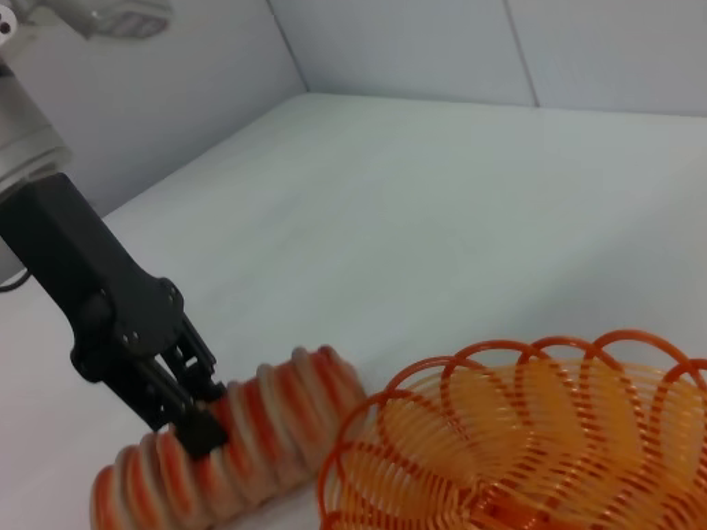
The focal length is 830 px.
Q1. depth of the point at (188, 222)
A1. About 76.9 centimeters

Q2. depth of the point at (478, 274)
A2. About 48.6 centimeters

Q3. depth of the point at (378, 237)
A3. About 58.1 centimeters

